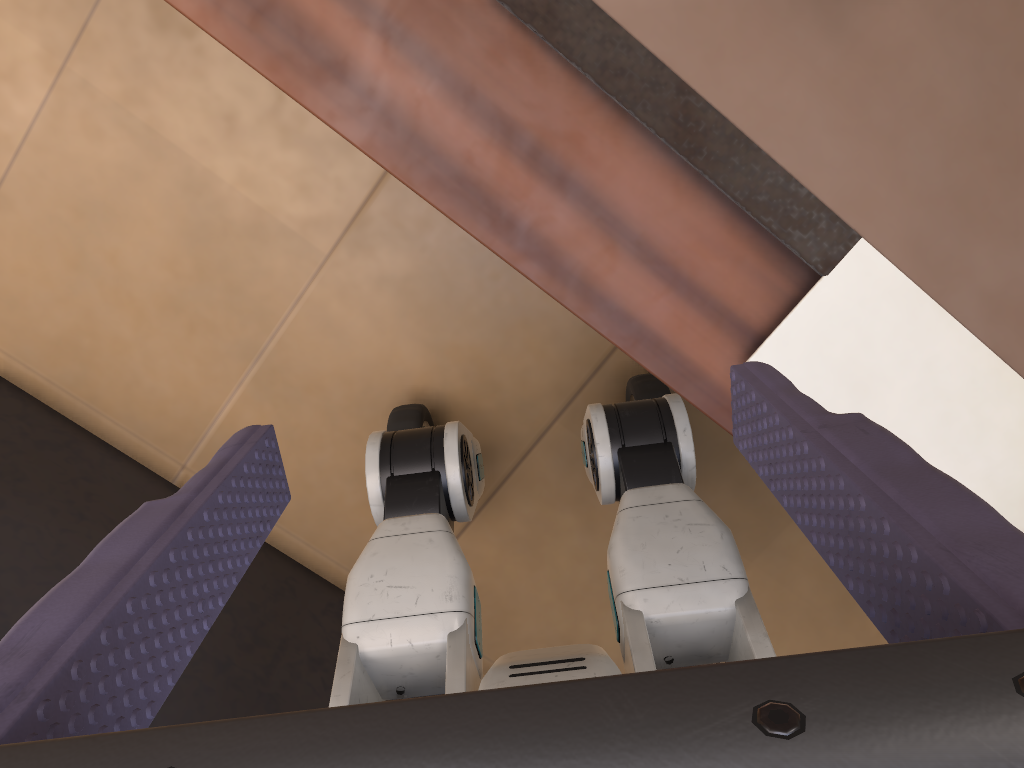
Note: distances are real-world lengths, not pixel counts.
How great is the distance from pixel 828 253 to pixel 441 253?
0.845 meters

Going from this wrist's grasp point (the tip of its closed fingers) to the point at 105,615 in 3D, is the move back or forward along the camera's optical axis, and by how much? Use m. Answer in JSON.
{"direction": "back", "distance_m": 0.087}

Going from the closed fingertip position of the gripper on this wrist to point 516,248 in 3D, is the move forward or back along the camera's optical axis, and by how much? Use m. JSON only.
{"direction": "forward", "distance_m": 0.231}

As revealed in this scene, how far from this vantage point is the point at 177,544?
0.479 ft

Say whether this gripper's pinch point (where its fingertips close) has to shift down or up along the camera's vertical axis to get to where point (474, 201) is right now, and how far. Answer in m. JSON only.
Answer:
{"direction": "up", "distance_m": 0.122}

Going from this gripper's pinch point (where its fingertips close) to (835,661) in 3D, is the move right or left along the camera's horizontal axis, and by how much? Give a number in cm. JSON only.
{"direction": "right", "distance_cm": 3.5}

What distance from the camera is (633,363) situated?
49.74 inches

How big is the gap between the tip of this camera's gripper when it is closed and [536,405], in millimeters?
1079

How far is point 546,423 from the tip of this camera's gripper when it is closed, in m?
1.092

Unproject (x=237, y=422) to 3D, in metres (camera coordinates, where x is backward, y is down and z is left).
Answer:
(-1.293, 0.069, 0.489)

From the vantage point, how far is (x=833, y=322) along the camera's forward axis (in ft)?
1.446

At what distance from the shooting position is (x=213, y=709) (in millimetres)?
1005

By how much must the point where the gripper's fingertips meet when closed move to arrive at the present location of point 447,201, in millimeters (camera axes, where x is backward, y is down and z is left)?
(-223, -122, 36)

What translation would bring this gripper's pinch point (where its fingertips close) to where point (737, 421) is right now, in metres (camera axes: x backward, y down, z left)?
(0.009, -0.004, -0.064)

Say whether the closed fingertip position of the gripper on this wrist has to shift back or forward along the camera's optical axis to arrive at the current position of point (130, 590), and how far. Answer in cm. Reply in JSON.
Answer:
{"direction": "back", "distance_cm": 8.0}

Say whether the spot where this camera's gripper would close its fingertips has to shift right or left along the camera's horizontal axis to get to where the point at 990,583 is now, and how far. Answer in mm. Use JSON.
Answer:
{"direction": "right", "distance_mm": 66}

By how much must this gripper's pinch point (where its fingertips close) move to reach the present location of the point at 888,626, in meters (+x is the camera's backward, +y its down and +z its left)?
(0.085, 0.027, -0.066)

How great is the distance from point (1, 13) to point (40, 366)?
55.5 centimetres

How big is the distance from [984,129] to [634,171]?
19.4 centimetres

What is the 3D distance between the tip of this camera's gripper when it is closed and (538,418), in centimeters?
108.8
